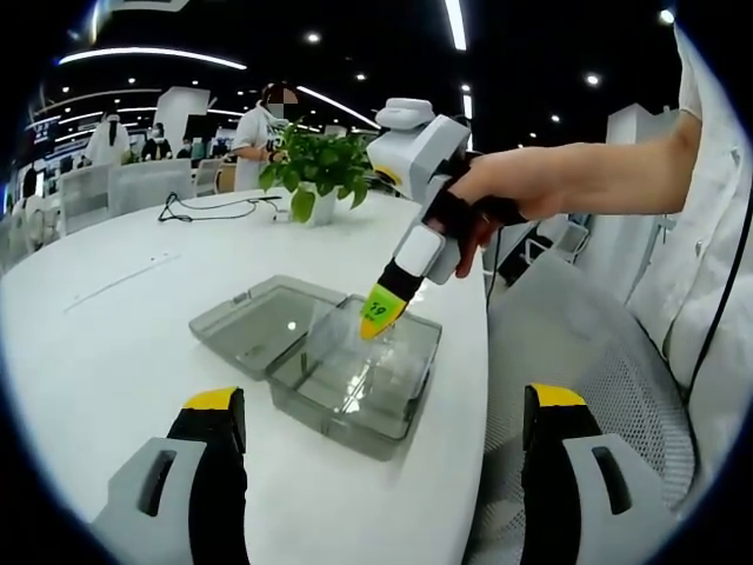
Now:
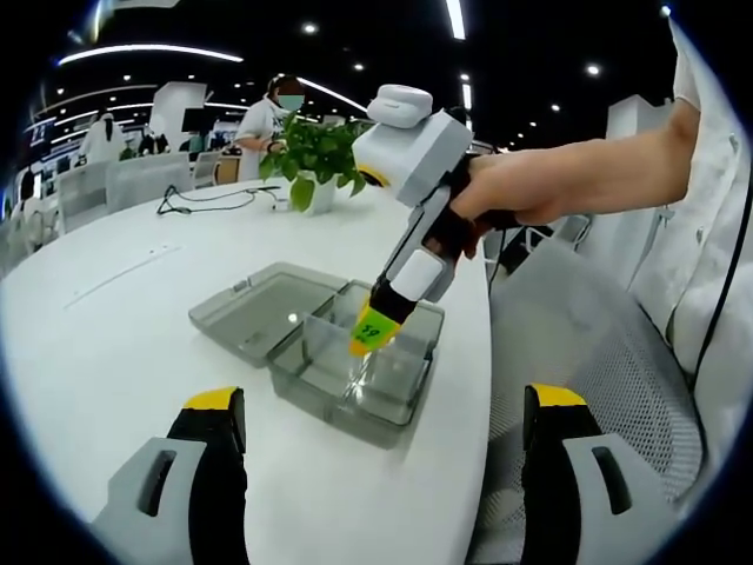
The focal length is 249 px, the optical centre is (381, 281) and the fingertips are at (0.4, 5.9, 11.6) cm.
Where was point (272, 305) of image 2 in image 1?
[271, 318]
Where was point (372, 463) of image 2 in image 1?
[368, 476]
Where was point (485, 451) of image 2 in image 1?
[481, 462]
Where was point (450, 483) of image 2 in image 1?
[445, 494]
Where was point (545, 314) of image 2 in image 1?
[543, 326]
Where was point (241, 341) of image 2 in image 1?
[241, 354]
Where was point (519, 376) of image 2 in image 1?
[516, 388]
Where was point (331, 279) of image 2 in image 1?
[330, 293]
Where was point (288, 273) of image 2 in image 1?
[288, 286]
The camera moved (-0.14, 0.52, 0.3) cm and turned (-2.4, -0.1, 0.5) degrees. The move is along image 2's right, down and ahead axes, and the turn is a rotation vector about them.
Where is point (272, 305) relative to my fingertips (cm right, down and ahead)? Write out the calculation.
Match in image 1: (271, 318)
Lens distortion: small
Corrected for the turn = (271, 318) rotated by (2.4, 0.1, -0.5) degrees = (272, 308)
Shift in y = 308 - 305 = 3 px, too small to triangulate
Depth by eye ~ 25.9 cm
Right of the camera ~ -12.2 cm
Down from the camera ~ 2.7 cm
From the fingertips = (right, down, depth) - fingertips = (-12.2, 2.7, 25.9) - (0.4, 5.9, 11.6) = (-12.6, -3.2, 14.3) cm
Would closing now pinch that exact spot? no
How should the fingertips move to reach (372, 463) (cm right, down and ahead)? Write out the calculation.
Match in image 1: (368, 476)
Lens distortion: too large to triangulate
Depth by eye ~ 15.0 cm
Right of the camera ~ -0.7 cm
Down from the camera ~ 13.7 cm
From the fingertips = (right, down, depth) - fingertips = (-0.7, 13.7, 15.0) - (0.4, 5.9, 11.6) = (-1.1, 7.8, 3.4) cm
Would closing now pinch that exact spot? no
